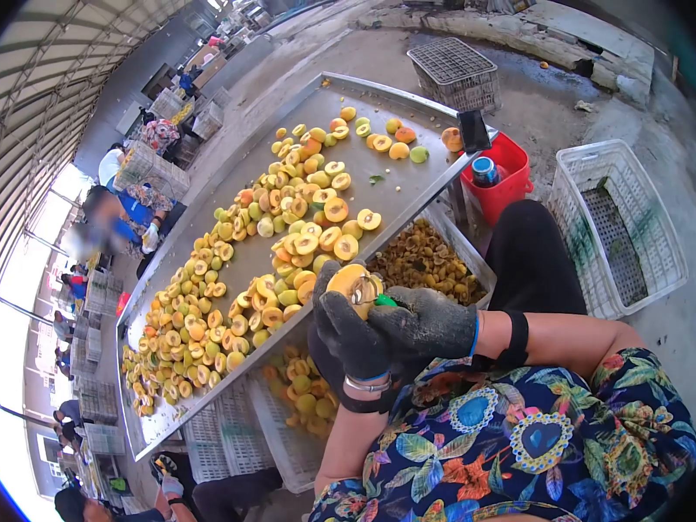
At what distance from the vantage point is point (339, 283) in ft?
1.015

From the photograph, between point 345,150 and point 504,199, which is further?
point 345,150

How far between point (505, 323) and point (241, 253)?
94.6cm

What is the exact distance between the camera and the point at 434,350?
0.908 ft

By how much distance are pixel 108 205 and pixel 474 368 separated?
91.45 inches

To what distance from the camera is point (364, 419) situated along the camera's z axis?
312mm

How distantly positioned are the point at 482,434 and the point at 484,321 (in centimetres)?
12.8

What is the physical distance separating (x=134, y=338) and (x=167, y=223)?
30.44 inches

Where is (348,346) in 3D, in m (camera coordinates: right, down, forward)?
(0.001, 0.097, 0.297)

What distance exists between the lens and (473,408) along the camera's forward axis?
0.245 m

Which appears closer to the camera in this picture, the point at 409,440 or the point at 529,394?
the point at 529,394

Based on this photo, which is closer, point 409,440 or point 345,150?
point 409,440

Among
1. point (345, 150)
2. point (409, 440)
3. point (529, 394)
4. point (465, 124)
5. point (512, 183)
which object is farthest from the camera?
point (345, 150)

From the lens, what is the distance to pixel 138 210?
1308mm

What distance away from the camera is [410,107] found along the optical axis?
0.898m

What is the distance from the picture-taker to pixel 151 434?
35.08 inches

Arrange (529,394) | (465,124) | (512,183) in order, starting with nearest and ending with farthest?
(529,394) < (465,124) < (512,183)

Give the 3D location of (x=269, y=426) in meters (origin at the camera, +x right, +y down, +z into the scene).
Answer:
(-0.262, 0.561, 0.759)

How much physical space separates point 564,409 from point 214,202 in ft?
4.832

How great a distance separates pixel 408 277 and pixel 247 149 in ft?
3.472

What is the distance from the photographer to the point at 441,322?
27.3 cm

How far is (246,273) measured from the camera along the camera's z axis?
36.62 inches

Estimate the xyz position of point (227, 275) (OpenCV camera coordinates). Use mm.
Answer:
(-468, 57, 973)
